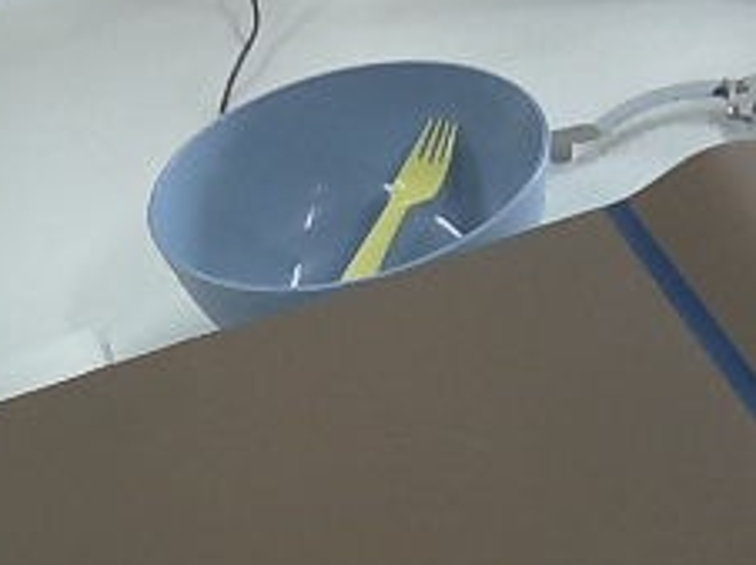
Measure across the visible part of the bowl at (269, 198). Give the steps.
Actual span: about 19.4 cm
Opposite edges: (155, 241), (539, 113)
Apparent span = sqrt((539 - 155)^2 + (241 - 113)^2) = 405 px
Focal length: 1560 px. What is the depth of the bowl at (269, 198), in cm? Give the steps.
Distance from the camera = focal length * actual span / apparent span = 1560 * 19.4 / 405 = 74.7 cm
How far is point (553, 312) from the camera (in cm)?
61.1
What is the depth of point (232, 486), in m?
0.579
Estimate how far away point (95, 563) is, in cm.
56.5
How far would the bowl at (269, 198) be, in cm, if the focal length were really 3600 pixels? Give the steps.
Distance from the camera = focal length * actual span / apparent span = 3600 * 19.4 / 405 = 172.4 cm
